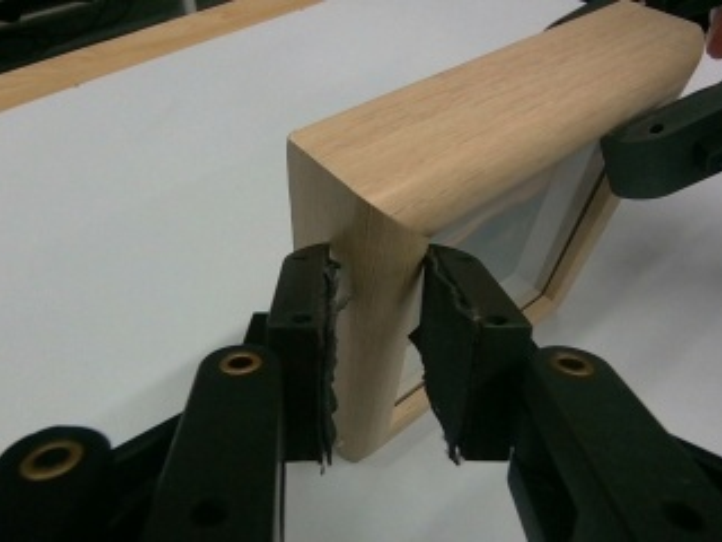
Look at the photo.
The depth of pixel 526,473 is 7.2 centimetres.
The range from the camera to pixel 357,294 is 10.2 centimetres.
The distance between the lens and pixel 632,362 is 21.0 centimetres.
Pixel 441,486 appears at a camera distance of 17.2 centimetres.
The distance separating pixel 120,159 and pixel 610,387 is roughly 28.7 centimetres.
Pixel 610,387 sits 6.4 centimetres from the camera.
The segment joining pixel 441,486 and pixel 632,362 has a length of 10.1 centimetres.
Of pixel 120,159 and pixel 240,382, the more remote from the camera is pixel 120,159.
